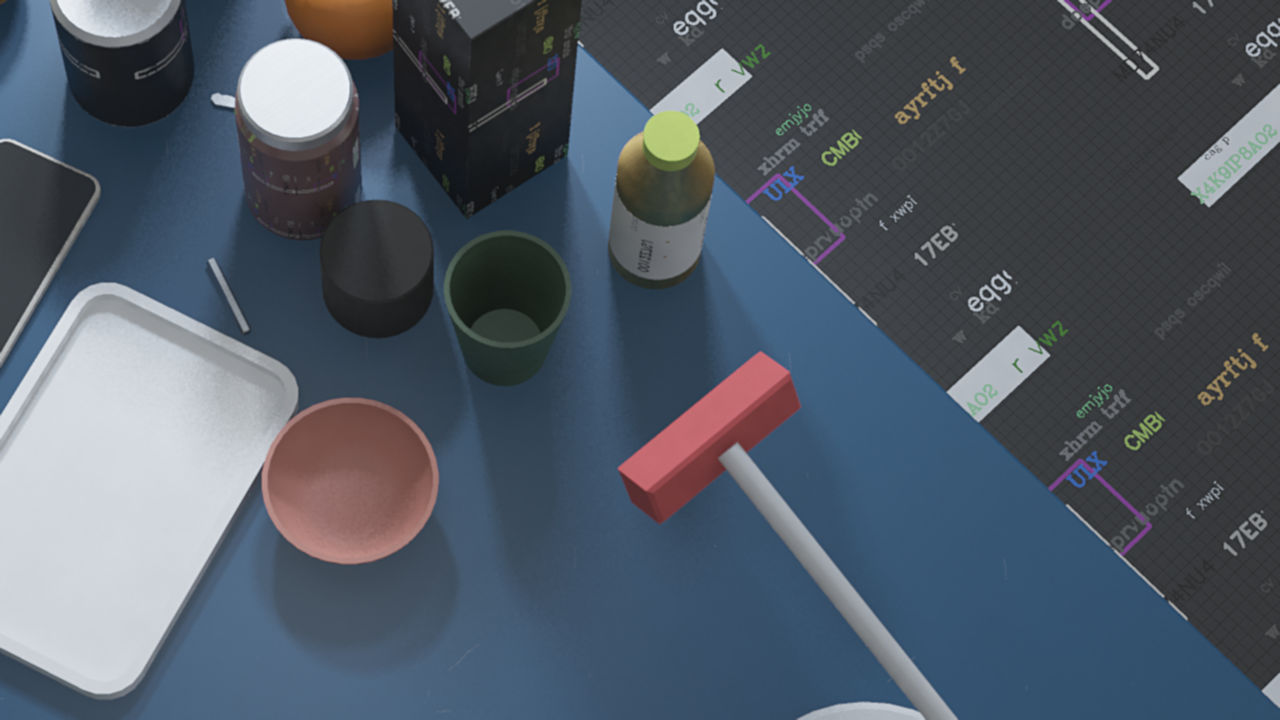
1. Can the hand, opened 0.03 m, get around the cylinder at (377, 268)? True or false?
False
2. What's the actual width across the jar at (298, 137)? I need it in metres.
0.07
